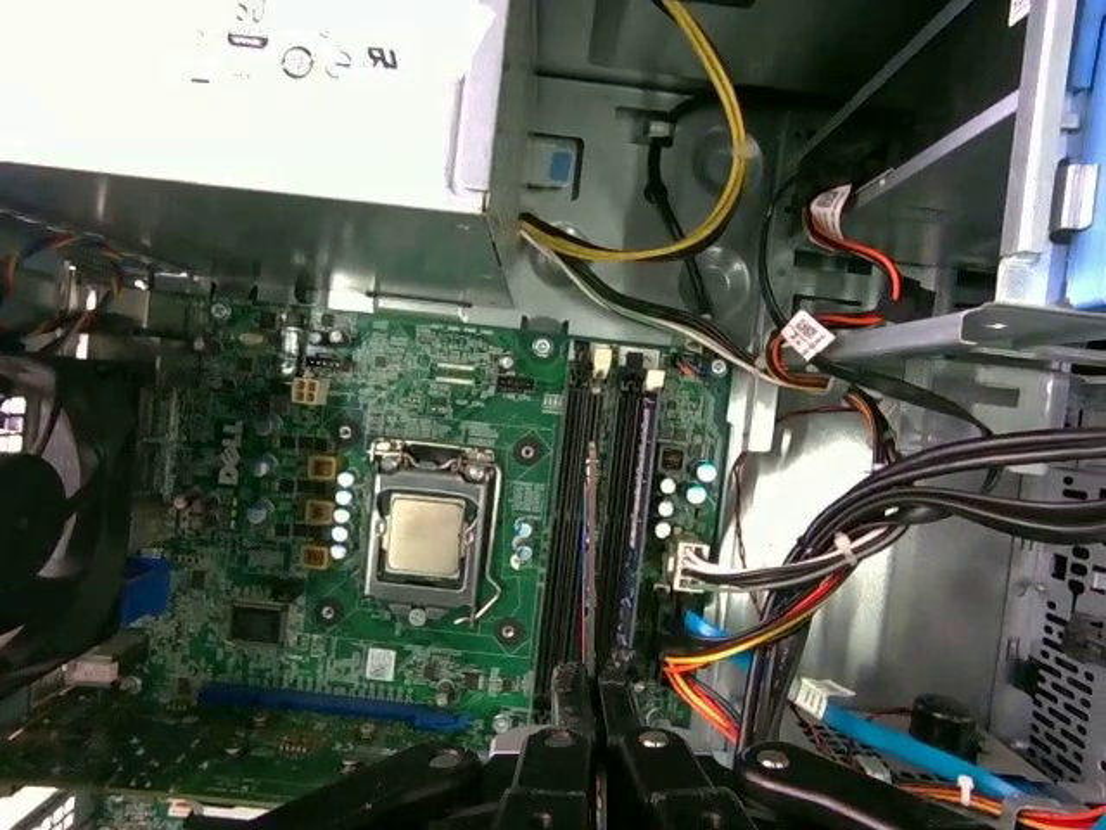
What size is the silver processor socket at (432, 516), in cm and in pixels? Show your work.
Physical size ≈ 6.7 cm
Opposite edges: (426, 609), (437, 445)
Size in pixels = √((437 - 426)² + (609 - 445)²) = 164 px
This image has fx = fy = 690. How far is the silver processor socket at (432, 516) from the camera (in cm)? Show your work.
Distance = focal length · physical size / size in pixels = 690 · 6.7 / 164 = 28.2 cm
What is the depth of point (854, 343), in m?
0.198
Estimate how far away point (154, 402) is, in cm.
27.9
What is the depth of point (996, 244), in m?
0.247
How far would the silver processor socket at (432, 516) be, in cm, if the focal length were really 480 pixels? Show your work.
Distance = focal length · physical size / size in pixels = 480 · 6.7 / 164 = 19.6 cm
